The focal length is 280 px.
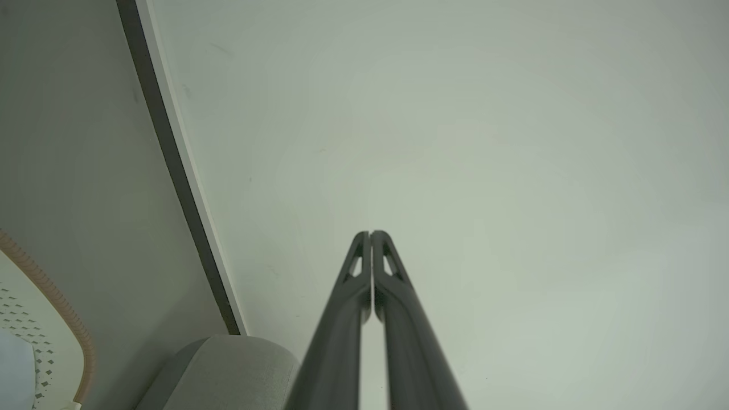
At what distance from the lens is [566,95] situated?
1.806ft

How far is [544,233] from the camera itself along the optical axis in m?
0.708

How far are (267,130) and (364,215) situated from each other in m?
0.300

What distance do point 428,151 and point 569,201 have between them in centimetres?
37.1

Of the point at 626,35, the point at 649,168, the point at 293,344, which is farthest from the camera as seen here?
the point at 293,344

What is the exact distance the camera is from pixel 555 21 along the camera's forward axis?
1.616ft

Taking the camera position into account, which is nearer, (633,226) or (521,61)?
(521,61)

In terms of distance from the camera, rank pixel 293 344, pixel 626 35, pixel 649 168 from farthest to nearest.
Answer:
pixel 293 344
pixel 649 168
pixel 626 35

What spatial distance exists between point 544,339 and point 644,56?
0.816 m

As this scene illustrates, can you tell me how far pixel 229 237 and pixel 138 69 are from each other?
0.427 m

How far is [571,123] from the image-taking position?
1.890 feet

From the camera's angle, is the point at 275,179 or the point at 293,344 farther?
the point at 293,344

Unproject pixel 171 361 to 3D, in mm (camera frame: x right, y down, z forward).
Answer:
(-475, 351, 655)

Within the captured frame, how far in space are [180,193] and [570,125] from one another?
3.005 ft

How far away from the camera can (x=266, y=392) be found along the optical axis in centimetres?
57.2

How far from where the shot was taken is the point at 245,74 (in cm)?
55.5

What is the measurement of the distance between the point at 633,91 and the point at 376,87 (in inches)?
20.48

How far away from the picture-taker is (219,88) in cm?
57.0

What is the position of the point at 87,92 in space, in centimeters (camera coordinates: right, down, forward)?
(-48.2, -21.7, 45.3)

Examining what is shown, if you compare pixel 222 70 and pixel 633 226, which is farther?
pixel 633 226

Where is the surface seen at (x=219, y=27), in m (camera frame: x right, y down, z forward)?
(-0.281, -0.365, 0.516)

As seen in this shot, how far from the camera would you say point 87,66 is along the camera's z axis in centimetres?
45.0

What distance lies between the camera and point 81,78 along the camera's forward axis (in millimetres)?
439
